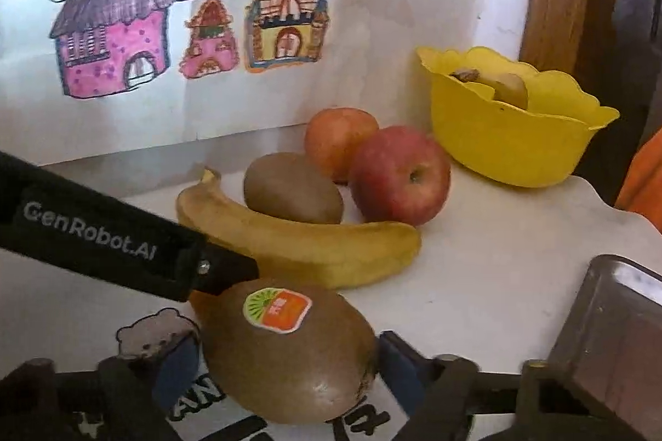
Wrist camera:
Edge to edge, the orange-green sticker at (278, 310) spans 1.9 centimetres.
